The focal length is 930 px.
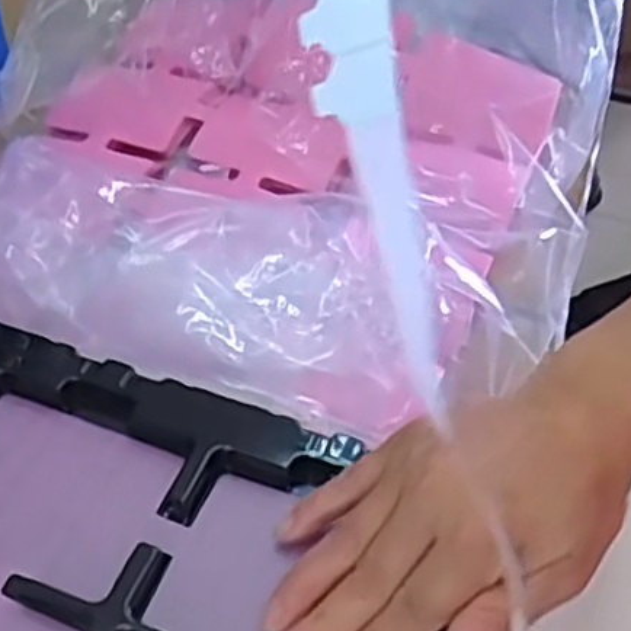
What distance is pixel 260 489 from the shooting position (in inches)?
14.46

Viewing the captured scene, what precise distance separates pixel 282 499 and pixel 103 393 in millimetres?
89

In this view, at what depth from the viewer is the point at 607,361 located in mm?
324

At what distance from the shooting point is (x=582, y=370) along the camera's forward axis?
1.071ft

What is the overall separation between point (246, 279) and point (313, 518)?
0.398ft

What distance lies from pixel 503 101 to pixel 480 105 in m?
0.024

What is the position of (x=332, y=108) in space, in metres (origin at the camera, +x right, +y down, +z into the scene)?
(0.005, -0.059, 0.270)

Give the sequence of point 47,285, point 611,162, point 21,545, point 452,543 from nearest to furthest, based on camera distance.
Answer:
point 452,543, point 21,545, point 47,285, point 611,162

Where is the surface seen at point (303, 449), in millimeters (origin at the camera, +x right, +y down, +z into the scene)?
(-5, 53, 366)

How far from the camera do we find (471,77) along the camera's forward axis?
590mm

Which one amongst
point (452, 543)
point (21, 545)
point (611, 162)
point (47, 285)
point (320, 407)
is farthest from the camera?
point (611, 162)

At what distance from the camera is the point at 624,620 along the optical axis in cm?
118.5

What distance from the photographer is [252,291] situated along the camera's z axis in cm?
41.2

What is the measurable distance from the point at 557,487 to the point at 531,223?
0.637 ft

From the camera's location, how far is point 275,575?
34.2 cm

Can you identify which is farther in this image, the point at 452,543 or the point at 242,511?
the point at 242,511

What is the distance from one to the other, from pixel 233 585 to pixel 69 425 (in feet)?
0.340

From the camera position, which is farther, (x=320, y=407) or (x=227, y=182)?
(x=227, y=182)

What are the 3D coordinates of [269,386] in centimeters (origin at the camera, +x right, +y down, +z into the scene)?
(-2.0, 3.0, 39.6)

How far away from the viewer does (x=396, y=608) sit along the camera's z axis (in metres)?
0.306

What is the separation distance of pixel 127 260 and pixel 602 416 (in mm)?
225

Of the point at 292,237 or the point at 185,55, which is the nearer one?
the point at 292,237

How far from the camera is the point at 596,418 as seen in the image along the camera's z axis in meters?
0.320
